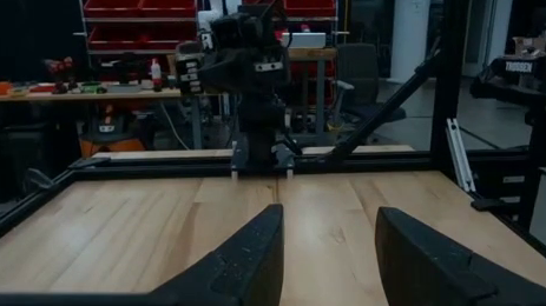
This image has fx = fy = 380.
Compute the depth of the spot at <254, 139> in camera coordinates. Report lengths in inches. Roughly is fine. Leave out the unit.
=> 30
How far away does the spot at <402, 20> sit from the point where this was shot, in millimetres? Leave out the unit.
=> 4890
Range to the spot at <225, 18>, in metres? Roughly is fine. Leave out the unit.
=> 0.58
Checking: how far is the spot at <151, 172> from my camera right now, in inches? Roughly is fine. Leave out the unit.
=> 31
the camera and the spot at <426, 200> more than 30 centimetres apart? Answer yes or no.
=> Yes
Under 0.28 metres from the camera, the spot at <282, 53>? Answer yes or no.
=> No
